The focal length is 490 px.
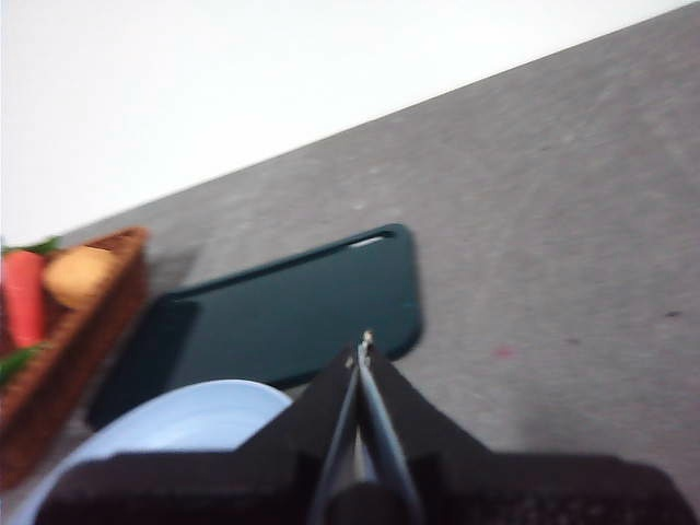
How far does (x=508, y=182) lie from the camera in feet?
1.41

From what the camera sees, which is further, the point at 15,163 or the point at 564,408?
the point at 15,163

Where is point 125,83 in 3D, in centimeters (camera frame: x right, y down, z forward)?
(-32.7, -24.9, 69.5)

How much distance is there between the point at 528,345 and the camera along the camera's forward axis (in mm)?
277

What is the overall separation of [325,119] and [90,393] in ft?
1.54

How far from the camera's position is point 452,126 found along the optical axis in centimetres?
58.2

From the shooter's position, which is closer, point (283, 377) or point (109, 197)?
point (283, 377)

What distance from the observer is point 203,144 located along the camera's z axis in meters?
0.74

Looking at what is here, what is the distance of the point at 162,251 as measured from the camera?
1.953 ft

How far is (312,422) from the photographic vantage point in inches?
3.47

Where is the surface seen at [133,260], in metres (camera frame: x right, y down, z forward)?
(-0.214, 0.000, 0.472)

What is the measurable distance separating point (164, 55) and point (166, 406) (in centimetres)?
53.7

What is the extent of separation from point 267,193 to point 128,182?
286 mm

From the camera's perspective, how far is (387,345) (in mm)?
313

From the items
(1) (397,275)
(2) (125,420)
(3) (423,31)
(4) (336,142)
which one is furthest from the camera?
(4) (336,142)

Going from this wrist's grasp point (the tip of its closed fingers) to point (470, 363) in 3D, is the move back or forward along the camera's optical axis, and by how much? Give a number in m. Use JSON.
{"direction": "forward", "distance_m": 0.148}

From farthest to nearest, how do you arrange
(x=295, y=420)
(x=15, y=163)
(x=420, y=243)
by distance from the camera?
(x=15, y=163) → (x=420, y=243) → (x=295, y=420)

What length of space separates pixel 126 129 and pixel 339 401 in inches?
29.60

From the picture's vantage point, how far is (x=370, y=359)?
11.8 cm

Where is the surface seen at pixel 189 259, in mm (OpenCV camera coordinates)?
(-186, -1, 544)

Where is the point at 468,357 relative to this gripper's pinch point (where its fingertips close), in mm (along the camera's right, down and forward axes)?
(64, 30, 152)

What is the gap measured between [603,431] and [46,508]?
0.743ft

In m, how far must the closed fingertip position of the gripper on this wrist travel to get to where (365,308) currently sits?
0.22

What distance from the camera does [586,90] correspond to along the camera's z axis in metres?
0.53

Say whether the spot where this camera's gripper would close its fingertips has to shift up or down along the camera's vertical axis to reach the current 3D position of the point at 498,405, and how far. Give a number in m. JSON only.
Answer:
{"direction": "down", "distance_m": 0.048}

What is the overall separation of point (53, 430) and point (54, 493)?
0.38 m

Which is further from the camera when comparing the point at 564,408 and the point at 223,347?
the point at 223,347
